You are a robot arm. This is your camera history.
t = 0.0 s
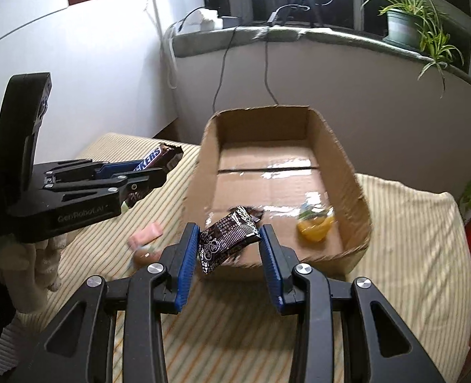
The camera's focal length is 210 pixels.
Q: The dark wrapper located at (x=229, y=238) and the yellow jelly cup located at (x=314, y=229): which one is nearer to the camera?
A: the dark wrapper
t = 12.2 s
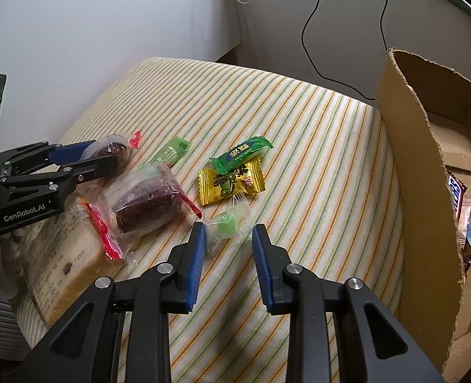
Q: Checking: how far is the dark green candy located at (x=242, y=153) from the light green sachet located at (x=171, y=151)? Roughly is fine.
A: 0.06 m
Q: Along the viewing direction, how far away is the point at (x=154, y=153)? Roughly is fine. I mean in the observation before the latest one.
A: 0.19 m
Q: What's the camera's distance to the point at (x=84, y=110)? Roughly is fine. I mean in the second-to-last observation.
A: 0.41 m
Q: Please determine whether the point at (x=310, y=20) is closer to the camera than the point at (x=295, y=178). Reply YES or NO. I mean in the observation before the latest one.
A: NO
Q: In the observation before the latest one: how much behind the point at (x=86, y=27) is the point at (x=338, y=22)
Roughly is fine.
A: 0.49 m
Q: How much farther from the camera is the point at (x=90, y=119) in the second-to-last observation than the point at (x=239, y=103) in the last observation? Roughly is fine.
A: 0.25 m
